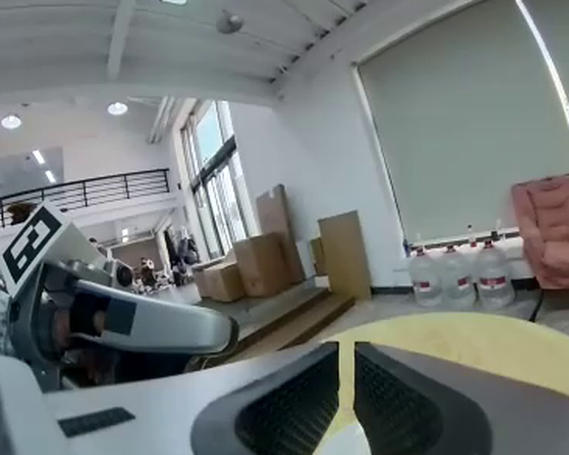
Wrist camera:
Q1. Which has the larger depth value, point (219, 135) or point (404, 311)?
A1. Point (219, 135).

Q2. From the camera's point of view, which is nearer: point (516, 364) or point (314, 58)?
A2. Point (516, 364).

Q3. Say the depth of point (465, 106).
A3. 1.44 meters.

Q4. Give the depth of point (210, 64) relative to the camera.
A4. 2.29 meters.

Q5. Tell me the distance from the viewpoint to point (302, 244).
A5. 3.01 meters.

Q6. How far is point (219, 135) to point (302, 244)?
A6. 3.50 meters.

